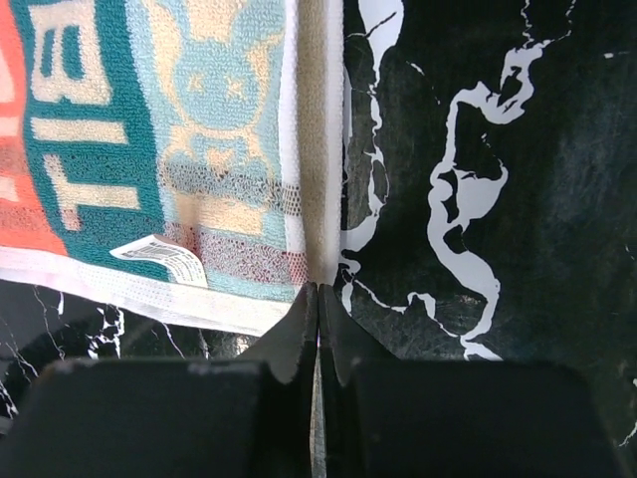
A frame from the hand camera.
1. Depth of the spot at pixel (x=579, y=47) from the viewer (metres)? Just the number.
0.102
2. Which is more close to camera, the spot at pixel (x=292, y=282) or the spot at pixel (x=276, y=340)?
spot at pixel (x=276, y=340)
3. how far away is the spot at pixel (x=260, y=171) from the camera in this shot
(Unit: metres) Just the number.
0.136
